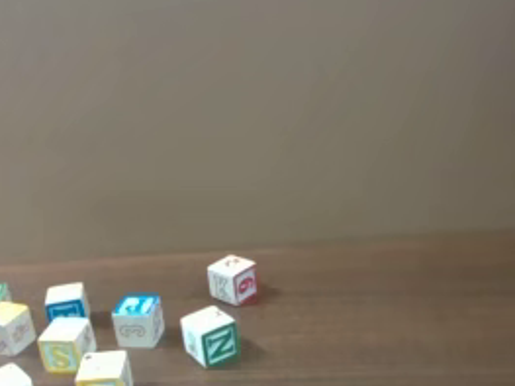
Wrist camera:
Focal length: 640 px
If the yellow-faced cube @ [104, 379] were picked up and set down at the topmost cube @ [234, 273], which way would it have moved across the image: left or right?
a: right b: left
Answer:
a
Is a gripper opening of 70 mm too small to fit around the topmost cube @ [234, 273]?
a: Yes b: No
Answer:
b
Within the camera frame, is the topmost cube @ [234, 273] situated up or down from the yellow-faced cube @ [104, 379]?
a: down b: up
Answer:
b
